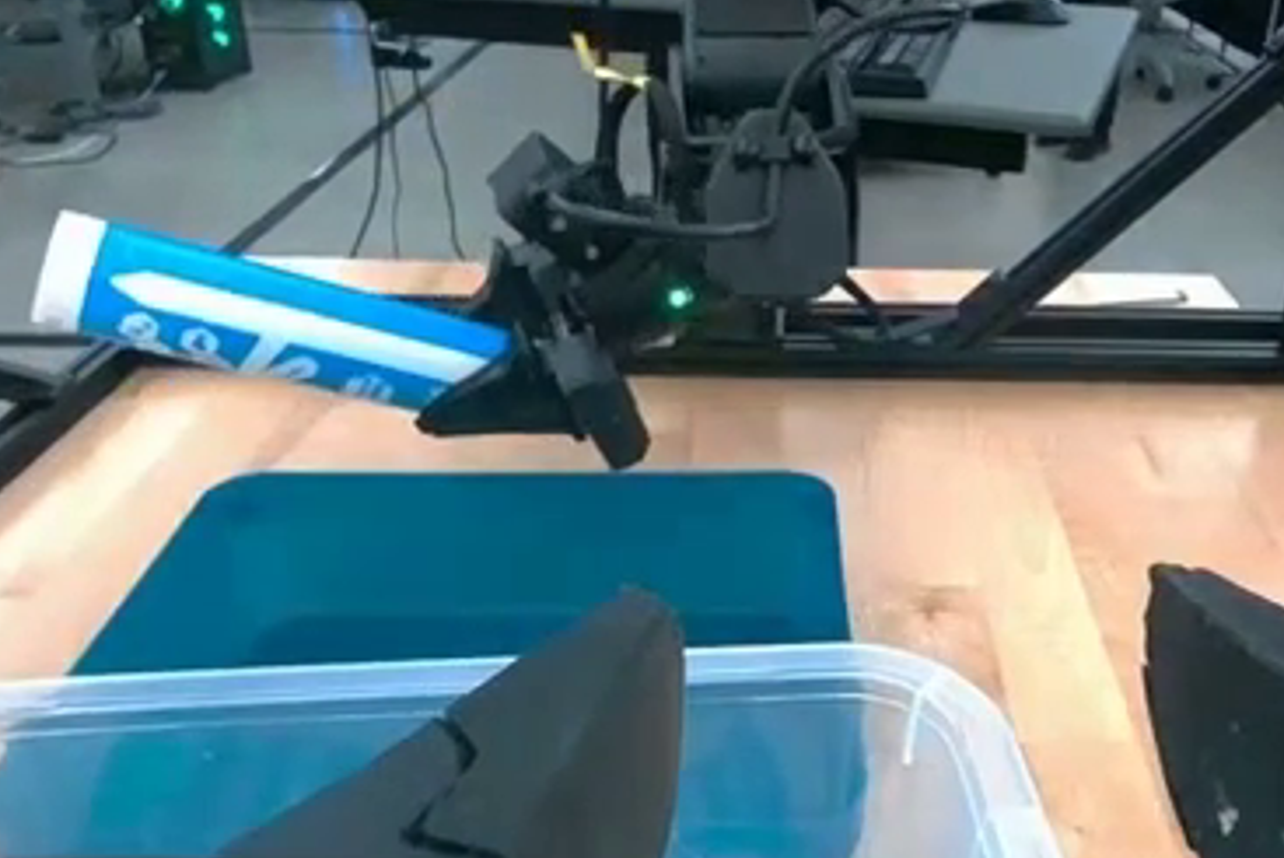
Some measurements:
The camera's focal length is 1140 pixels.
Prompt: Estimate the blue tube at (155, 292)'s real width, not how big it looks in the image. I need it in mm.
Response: 44 mm.

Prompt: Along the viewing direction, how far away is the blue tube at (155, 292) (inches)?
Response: 17.4 in.

